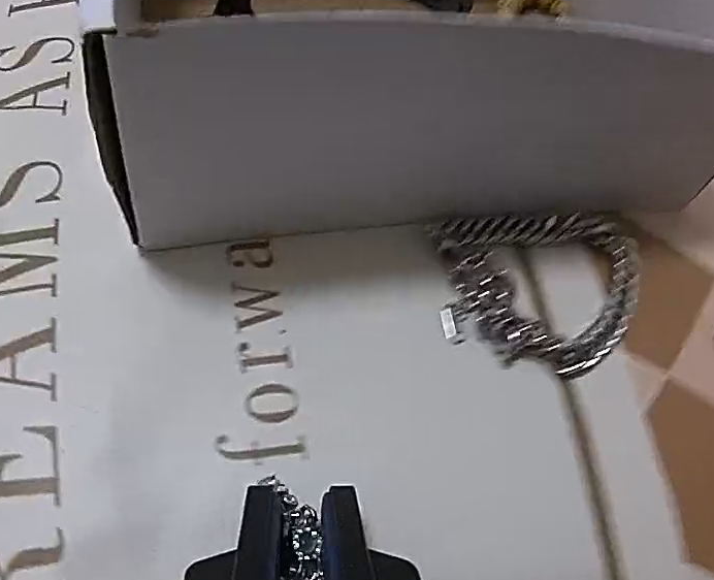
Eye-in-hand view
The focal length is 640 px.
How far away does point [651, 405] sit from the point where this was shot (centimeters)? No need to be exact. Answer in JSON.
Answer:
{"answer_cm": 16}
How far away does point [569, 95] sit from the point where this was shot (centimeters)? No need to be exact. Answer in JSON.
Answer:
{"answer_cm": 14}
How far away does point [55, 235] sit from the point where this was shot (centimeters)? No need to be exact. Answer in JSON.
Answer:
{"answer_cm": 15}
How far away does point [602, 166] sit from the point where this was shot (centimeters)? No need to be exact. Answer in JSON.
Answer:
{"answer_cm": 17}
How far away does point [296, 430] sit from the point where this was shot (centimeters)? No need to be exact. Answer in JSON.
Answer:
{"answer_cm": 14}
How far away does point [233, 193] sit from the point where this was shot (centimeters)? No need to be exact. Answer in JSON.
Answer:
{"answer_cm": 14}
